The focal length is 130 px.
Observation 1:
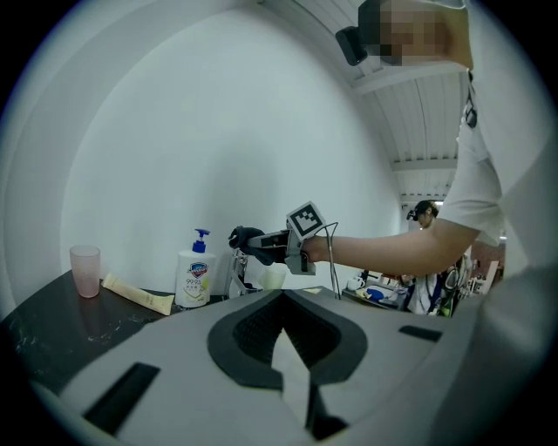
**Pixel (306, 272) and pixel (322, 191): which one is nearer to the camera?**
Pixel (306, 272)

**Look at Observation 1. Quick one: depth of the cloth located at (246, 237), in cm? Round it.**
31 centimeters

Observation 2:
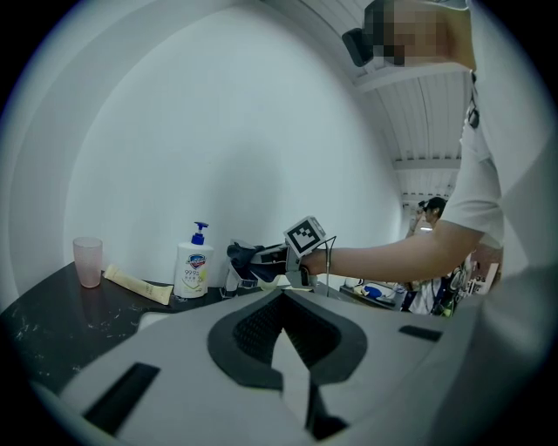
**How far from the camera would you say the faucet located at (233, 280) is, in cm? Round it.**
34 centimeters

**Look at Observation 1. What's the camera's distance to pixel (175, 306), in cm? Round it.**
24 centimeters

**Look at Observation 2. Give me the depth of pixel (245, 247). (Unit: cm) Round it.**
32 centimeters

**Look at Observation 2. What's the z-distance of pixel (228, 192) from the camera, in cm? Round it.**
40 centimeters

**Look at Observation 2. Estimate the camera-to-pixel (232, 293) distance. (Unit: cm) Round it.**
35 centimeters

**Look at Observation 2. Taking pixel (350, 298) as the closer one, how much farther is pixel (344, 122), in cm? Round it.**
29 centimeters

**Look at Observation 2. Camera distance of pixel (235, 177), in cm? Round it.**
41 centimeters

